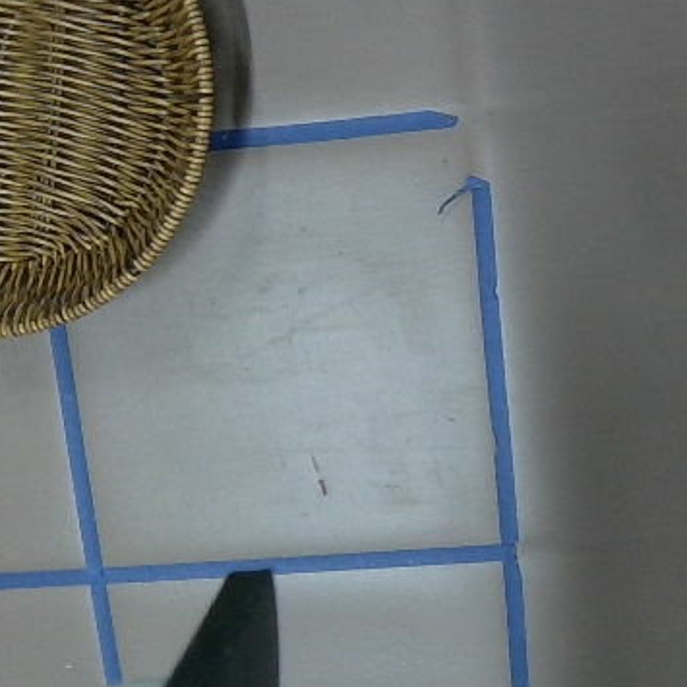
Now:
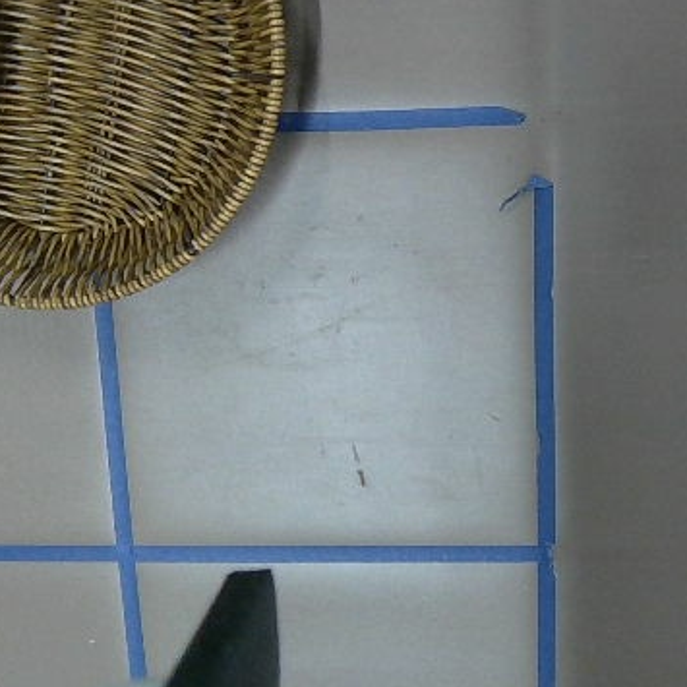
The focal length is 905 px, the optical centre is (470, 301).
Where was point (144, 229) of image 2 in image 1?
[90, 253]
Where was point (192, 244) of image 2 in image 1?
[134, 265]
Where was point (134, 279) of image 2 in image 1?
[80, 303]
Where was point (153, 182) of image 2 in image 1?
[98, 207]
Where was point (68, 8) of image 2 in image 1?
[4, 42]
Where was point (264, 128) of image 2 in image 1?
[196, 146]
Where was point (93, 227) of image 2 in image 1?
[42, 254]
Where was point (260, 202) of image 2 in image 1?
[202, 219]
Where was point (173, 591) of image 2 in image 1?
[145, 611]
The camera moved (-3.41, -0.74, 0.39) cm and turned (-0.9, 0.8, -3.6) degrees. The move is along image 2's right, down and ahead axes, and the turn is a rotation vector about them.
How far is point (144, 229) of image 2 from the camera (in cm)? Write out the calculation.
Match in image 1: (90, 253)
Lens distortion: small
With the camera's turn undone = (90, 253) rotated by (0.9, -0.8, 3.6) degrees = (79, 214)
Shift in x = 79 − 144 = -65 px
Pixels from centre = 79 − 470 = -391 px
Depth = (focal length × move right − pixels from centre × move ahead) / shift = (905 × (-3.41) − (-391) × 0.39) / (-65) = (-3086.05 − (-152.49)) / (-65) = -2933.56 / (-65) = 45.1 cm
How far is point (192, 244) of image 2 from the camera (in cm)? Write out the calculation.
Match in image 1: (134, 265)
Lens distortion: small
With the camera's turn undone = (134, 265) rotated by (0.9, -0.8, 3.6) degrees = (123, 229)
Shift in x = 123 − 192 = -69 px
Pixels from centre = 123 − 470 = -347 px
Depth = (focal length × move right − pixels from centre × move ahead) / shift = (905 × (-3.41) − (-347) × 0.39) / (-69) = (-3086.05 − (-135.33)) / (-69) = -2950.72 / (-69) = 42.8 cm
